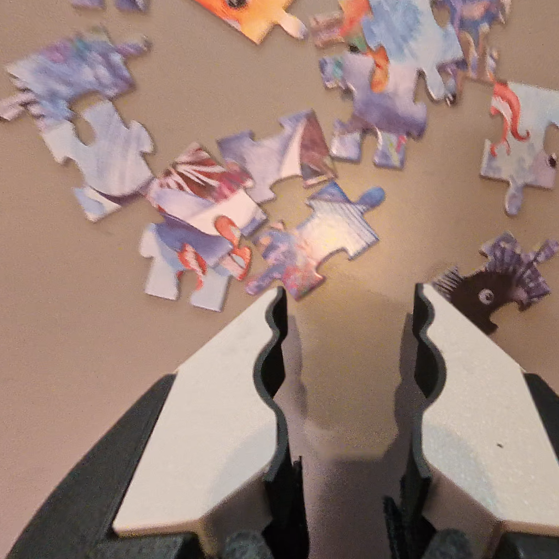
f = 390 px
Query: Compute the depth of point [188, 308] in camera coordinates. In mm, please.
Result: Estimated at 184 mm.
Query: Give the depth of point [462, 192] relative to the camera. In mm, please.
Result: Its depth is about 175 mm.
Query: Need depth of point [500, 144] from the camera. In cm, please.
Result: Around 17.5 cm.
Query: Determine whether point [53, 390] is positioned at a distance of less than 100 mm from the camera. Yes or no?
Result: no
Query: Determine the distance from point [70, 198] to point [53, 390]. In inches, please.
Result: The distance is about 3.4 in.
